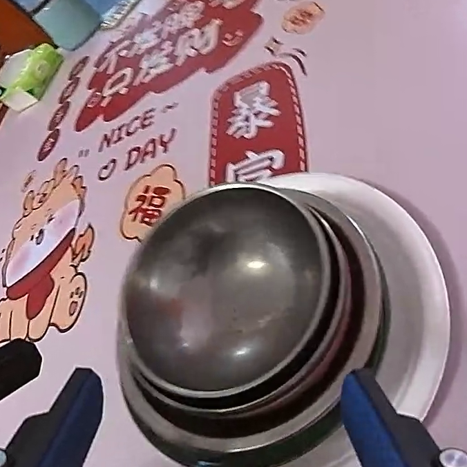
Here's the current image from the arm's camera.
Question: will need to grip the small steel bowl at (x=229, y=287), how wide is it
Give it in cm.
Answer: Around 11.2 centimetres across.

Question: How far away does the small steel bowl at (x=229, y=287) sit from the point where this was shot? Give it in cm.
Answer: It's about 19.9 centimetres away.

